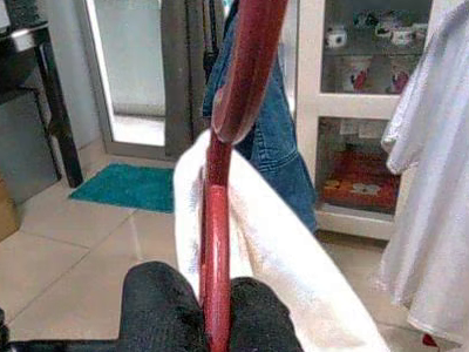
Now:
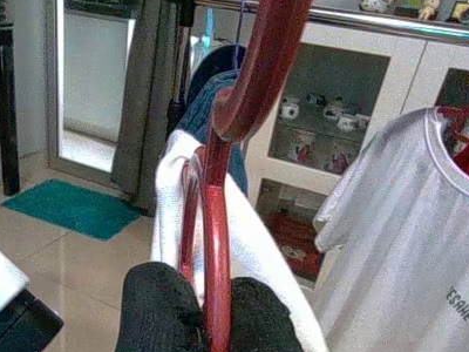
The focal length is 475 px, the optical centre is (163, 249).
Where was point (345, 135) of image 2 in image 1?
[402, 50]
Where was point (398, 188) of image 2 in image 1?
[465, 85]
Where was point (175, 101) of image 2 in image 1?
[212, 51]
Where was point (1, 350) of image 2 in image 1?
moved
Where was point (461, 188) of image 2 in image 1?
out of view
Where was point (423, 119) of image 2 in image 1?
out of view
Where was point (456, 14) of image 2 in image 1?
out of view
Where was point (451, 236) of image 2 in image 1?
out of view
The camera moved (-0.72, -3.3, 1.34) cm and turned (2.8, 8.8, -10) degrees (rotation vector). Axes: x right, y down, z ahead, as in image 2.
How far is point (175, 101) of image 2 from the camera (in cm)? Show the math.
In image 1: (212, 51)
Lens distortion: small
With the camera's turn undone = (212, 51) rotated by (-2.8, -8.8, 10) degrees = (170, 84)
Disparity in y = 84 - 101 = -17 px
Pixels from centre = 84 - 249 = -165 px
Depth = (focal length × move down - pixels from centre × move ahead) / disparity = (475 × (-3.3) - (-165) × 1.34) / (-17) = (-1567.5 - (-221.1)) / (-17) = -1346.4 / (-17) = 79.2 cm
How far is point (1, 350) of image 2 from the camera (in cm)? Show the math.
In image 1: it moved, so can't triangulate
Depth by eye ≈ 12.2 cm
